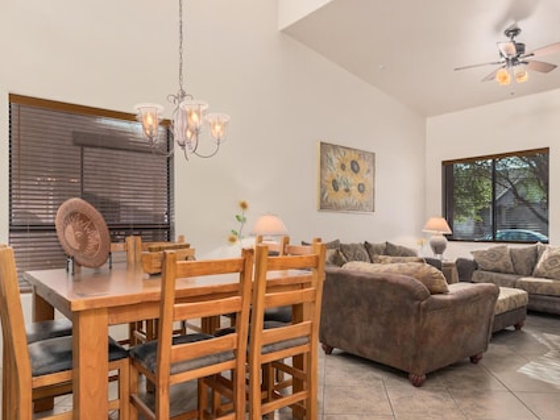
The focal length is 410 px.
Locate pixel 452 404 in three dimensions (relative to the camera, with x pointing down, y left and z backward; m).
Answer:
(1.23, -1.09, -2.54)

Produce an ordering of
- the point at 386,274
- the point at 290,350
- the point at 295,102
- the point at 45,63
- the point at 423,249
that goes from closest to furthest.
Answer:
the point at 290,350 < the point at 386,274 < the point at 45,63 < the point at 295,102 < the point at 423,249

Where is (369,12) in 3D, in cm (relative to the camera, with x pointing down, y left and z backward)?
(-219, -100, -457)

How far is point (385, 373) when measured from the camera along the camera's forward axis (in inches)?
122

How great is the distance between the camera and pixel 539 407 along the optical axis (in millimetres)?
2471

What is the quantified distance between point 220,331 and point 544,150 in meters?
5.62

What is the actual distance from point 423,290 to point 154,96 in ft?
10.2

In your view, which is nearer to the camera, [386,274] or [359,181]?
[386,274]

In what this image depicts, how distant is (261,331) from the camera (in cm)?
188

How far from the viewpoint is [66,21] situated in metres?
3.65

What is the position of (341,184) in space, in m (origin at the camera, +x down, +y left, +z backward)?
(-0.35, -0.90, -5.88)

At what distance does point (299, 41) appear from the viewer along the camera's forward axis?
543 cm

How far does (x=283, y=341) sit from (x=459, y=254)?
5586 mm

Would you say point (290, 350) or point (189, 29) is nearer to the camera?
point (290, 350)

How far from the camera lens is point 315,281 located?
2102mm

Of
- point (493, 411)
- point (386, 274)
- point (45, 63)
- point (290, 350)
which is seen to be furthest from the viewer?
point (45, 63)

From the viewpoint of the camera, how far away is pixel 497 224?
6393 mm

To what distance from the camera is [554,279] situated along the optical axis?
496 cm

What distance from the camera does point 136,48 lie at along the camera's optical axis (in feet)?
13.2

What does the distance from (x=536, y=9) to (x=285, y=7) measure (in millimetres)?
2765

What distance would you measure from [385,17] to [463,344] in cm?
353

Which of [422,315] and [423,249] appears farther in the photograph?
[423,249]

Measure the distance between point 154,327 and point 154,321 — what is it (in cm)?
5
